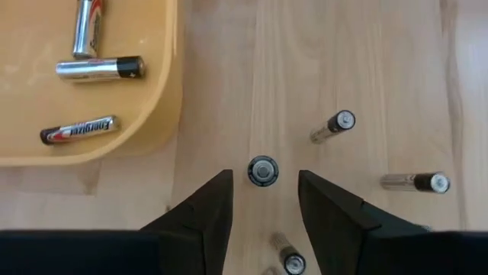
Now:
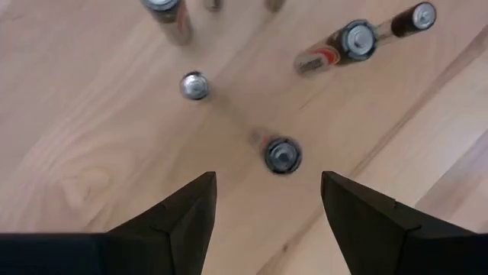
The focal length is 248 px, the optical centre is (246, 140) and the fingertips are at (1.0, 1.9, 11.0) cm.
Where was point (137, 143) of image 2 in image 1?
out of view
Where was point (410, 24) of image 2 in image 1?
[428, 184]
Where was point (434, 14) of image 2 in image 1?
[447, 184]
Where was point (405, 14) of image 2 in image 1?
[423, 176]
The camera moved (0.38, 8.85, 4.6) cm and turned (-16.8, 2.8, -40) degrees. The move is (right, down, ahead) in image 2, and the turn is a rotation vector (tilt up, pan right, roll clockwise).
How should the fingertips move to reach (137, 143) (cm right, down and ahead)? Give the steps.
Same point in image 1: out of view, so can't triangulate
Depth ≈ 12.9 cm
Right of the camera = (x − centre x) × depth ÷ focal length = (137 − 246) × 12.9 ÷ 248 = -5.7 cm
Down from the camera = (y − centre y) × depth ÷ focal length = (143 − 140) × 12.9 ÷ 248 = 0.2 cm
Offset = (right, down, depth) − fingertips = (-5.7, 0.2, 12.9) − (1.0, 1.9, 11.0) = (-6.7, -1.7, 1.9) cm
Between the fingers? no
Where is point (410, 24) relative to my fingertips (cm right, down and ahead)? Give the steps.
Same point in image 1: (428, 184)
Lens distortion: small
Corrected for the turn = (428, 184) rotated by (16.8, -2.8, 40) degrees = (359, 209)
Shift in y = 209 − 24 = 185 px
Pixels from centre = 209 − 140 = 69 px
Depth = (focal length × move down − pixels from centre × move ahead) ÷ shift = (248 × 8.85 − 69 × 4.6) ÷ 185 = (2194.8 − 317.4) ÷ 185 = 1877.4 ÷ 185 = 10.1 cm
Right of the camera = (x − centre x) × depth ÷ focal length = (410 − 246) × 10.1 ÷ 248 = 6.7 cm
Down from the camera = (y − centre y) × depth ÷ focal length = (24 − 140) × 10.1 ÷ 248 = -4.7 cm
Offset = (right, down, depth) − fingertips = (6.7, -4.7, 10.1) − (1.0, 1.9, 11.0) = (5.7, -6.6, -0.9) cm
Between the fingers? no
